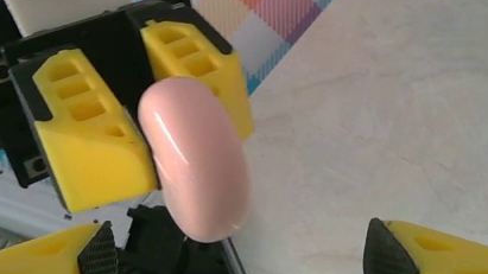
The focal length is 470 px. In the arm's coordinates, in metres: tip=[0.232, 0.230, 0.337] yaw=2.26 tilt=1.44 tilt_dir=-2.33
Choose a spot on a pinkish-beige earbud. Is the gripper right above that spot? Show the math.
Pinkish-beige earbud: at (185, 125)
Where the gripper would land: below the picture
Error right in the picture ≈ -0.011 m
Error up in the picture ≈ 0.036 m
Picture right, in the arm's axes = (cos(yaw), sin(yaw)) = (cos(2.26), sin(2.26)) = (-0.636, 0.772)
Picture up, in the arm's axes = (-sin(yaw), cos(yaw)) = (-0.772, -0.636)
Move = error right · picture right + error up · picture up = -0.011 · (-0.636, 0.772) + 0.036 · (-0.772, -0.636) = (-0.021, -0.031) m
New position = tip + move = (0.232, 0.230) + (-0.021, -0.031) = (0.211, 0.199) m
Distance to move = √((-0.021)² + (-0.031)²) = 0.037 m
Lined up (within 0.02 m)? 0.037 ≥ 0.02, so no
